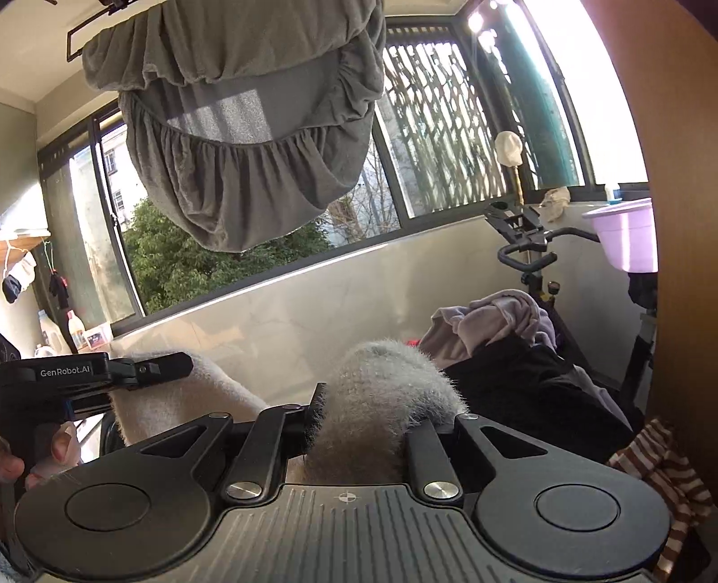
### does the grey sheet at pixel 251,134 exceed 0.4 meters in distance from the camera
yes

### How much more remote from the camera is the point at 110,102 than the point at 171,449, in m? Number only.
1.174

### how far the exercise bike at pixel 529,251 from the grey sheet at pixel 251,134
(Unit: m) Number only.
1.091

### What is the distance between the point at 605,308 and the point at 171,449, measured point to point, in m? Number only.
1.587

### Along the viewing direction, how far away is the exercise bike at pixel 529,251, in m? Number only.
1.100

### Any idea how far the point at 597,343 is from the point at 436,208, in m? Number only.
1.060

